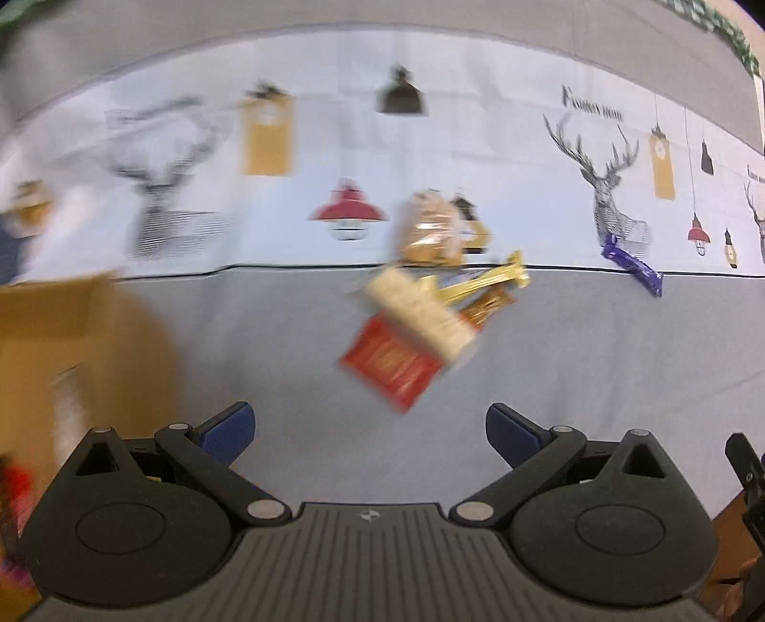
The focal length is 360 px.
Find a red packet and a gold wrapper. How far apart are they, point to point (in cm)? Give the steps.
Red packet: at (389, 363), depth ~ 32.1 cm
Gold wrapper: at (487, 283), depth ~ 34.6 cm
Difference in the image plane ~ 12.7 cm
Depth difference = 34.6 - 32.1 = 2.5 cm
Distance = sqrt(difference in the image plane**2 + depth difference**2) = sqrt(12.7**2 + 2.5**2) = 12.9 cm
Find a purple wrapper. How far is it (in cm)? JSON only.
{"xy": [631, 265], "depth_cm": 40.2}
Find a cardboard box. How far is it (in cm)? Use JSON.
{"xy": [71, 335], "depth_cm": 26.2}
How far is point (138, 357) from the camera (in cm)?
23.6
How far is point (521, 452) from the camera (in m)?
0.104
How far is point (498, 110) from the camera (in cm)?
38.2
